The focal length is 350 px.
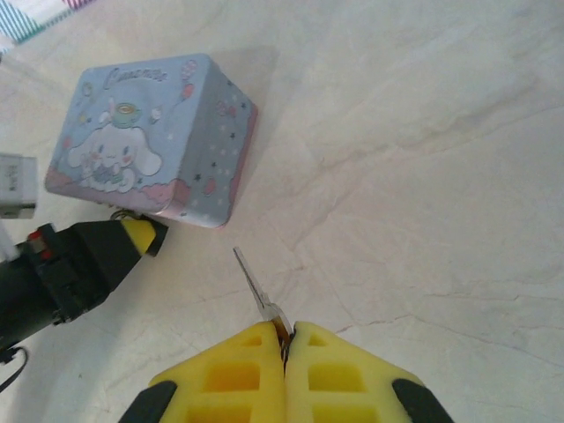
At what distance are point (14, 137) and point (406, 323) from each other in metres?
0.634

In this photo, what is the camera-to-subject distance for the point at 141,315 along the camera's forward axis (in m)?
0.333

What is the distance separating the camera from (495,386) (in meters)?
0.195

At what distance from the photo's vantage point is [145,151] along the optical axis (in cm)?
27.3

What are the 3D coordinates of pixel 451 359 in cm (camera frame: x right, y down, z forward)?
(10.5, 8.9, 20.7)

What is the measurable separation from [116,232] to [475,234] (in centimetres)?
26.1

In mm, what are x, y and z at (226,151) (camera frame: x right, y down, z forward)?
(-44, -52, 292)

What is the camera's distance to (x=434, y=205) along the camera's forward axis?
0.233 meters

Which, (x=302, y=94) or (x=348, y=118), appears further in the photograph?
(x=302, y=94)

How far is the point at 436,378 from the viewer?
0.685 ft

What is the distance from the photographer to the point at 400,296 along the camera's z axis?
22.9cm

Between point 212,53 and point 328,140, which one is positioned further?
point 212,53

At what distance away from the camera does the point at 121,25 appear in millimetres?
479

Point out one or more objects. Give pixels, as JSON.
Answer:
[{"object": "key", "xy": [255, 283]}]

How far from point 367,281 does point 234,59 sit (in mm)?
259

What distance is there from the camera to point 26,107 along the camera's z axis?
1.829 ft

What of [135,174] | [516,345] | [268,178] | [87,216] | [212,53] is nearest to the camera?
[516,345]

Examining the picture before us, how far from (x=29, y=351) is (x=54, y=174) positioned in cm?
23.6
